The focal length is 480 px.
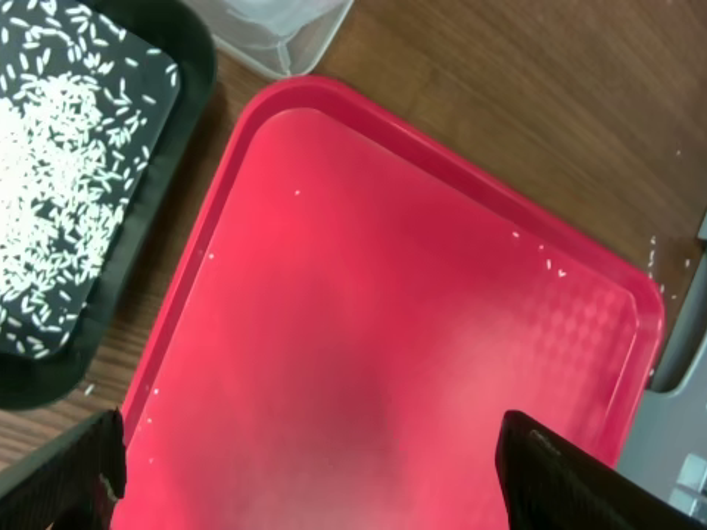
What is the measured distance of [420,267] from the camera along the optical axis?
320mm

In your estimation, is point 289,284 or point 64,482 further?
point 289,284

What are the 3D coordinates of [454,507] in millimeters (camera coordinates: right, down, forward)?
(75, 182, 364)

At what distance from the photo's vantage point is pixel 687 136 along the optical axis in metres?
0.442

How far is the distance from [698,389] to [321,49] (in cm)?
41.1

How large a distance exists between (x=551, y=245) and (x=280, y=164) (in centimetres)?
22.3

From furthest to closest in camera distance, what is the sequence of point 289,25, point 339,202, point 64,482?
1. point 339,202
2. point 289,25
3. point 64,482

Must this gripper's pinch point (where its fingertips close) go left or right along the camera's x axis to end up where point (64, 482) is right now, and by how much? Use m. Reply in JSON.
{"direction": "left", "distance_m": 0.036}

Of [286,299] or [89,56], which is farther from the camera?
[286,299]

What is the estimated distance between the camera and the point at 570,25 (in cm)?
36.1

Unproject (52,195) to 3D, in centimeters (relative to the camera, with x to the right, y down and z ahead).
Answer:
(-14.2, -3.3, 21.4)

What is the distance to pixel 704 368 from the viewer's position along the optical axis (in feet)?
1.388

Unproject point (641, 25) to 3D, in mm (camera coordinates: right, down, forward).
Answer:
(227, -190, 396)

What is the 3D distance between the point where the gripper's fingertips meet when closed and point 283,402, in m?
0.200

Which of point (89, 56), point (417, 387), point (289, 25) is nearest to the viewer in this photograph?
point (89, 56)

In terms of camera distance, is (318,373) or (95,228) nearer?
(95,228)

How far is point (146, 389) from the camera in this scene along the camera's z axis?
0.797ft

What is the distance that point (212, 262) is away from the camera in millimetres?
254

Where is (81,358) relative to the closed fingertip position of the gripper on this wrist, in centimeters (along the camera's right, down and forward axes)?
(-11.6, 0.9, 11.5)

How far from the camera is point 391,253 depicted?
0.308 m

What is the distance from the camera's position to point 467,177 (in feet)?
1.037

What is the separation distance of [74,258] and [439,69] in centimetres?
24.3

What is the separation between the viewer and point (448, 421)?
0.350 m

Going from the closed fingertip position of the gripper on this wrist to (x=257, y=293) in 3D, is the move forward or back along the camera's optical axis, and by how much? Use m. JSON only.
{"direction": "forward", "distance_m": 0.174}

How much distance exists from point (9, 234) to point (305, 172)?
152 millimetres

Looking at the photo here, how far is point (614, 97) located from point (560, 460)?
0.396 m

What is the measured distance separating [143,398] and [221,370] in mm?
43
